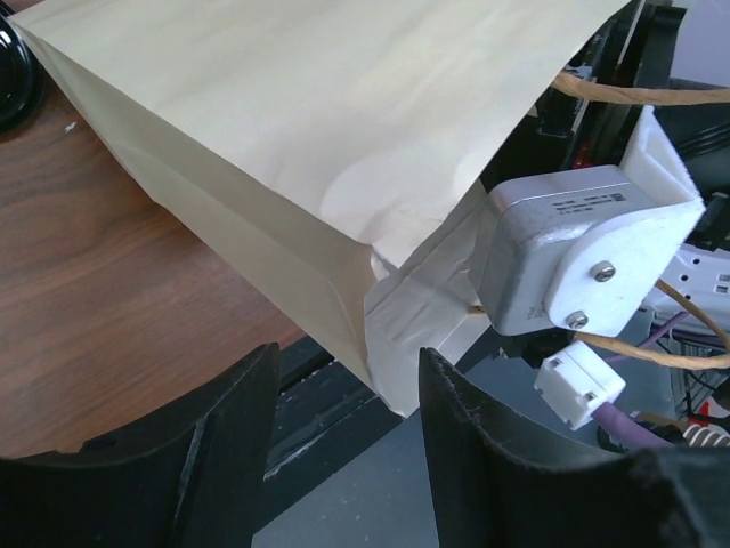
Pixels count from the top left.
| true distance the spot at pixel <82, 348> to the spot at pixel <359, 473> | 29.3 centimeters |
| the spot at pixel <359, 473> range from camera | 47.2 centimeters |
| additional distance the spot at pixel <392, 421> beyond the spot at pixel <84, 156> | 17.9 centimeters |
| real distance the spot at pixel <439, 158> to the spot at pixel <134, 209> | 28.2 centimeters |
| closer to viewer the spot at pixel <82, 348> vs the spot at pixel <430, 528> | the spot at pixel <82, 348> |
